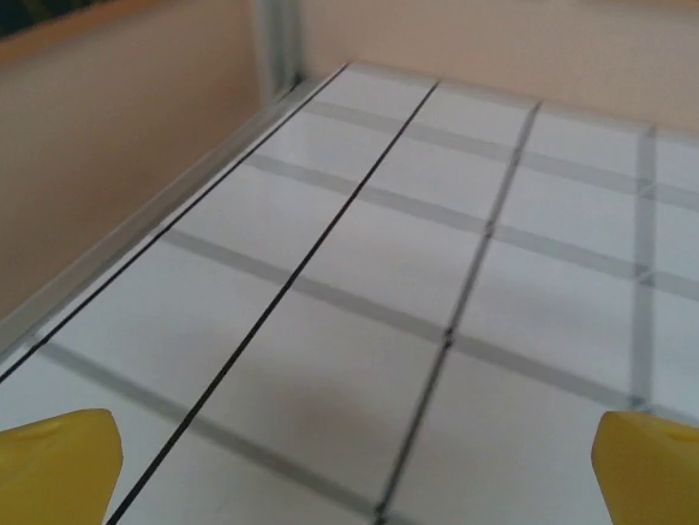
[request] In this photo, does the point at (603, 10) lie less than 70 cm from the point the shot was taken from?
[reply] Yep.
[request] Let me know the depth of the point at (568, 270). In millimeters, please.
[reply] 302 mm.
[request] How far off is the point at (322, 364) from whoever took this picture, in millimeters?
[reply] 250 mm.
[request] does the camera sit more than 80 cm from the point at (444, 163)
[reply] Nope.
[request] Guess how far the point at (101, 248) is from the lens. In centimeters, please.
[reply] 31.3 cm.
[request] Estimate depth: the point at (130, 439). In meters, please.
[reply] 0.220 m.
